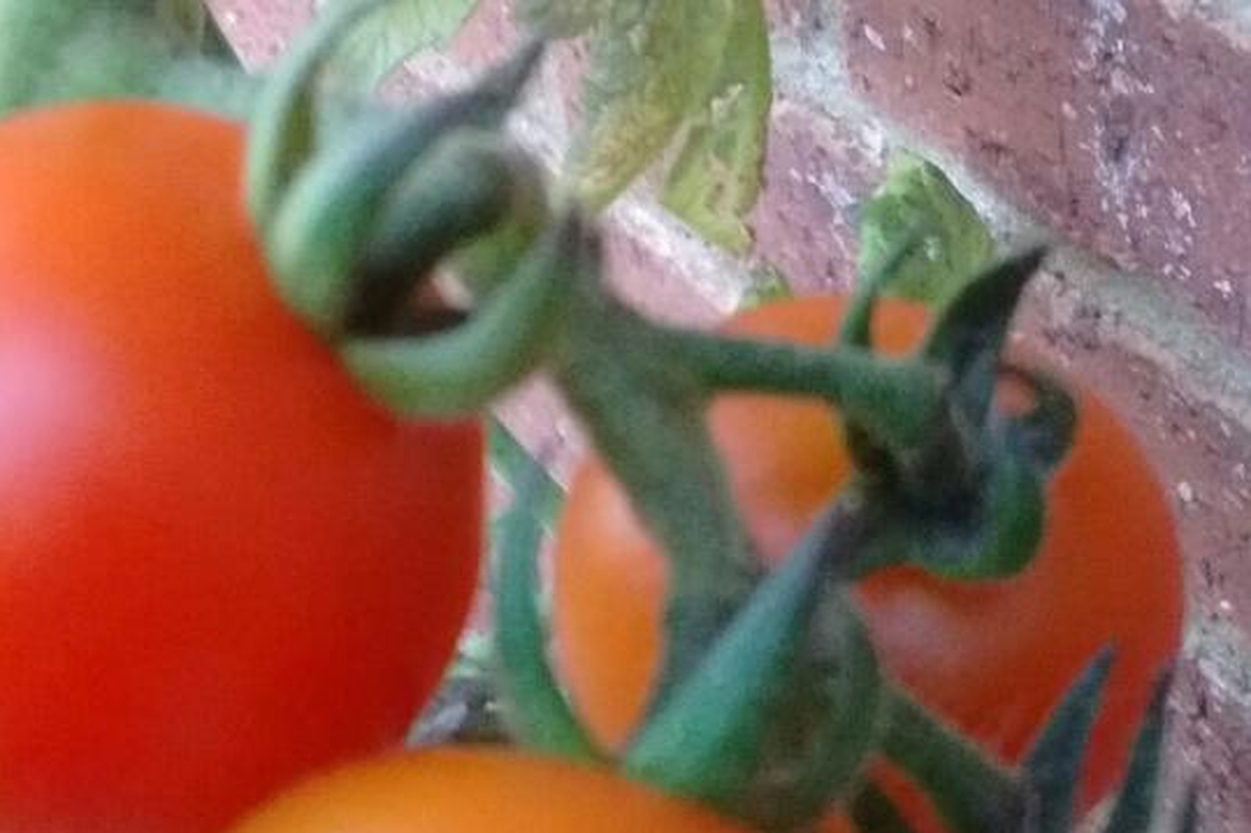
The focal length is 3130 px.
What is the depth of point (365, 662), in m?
0.131
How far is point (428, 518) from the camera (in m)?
0.131
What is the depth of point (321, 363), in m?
0.128
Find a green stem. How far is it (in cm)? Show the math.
Location: (660, 462)
Opposite edges: (586, 272), (720, 629)
Span in pixels = √((720 − 586)² + (629 − 272)²) = 381 px
Physical span ≈ 1.6 cm
Depth = focal length × physical span / span in pixels = 3130 × 1.6 / 381 = 13.1 cm
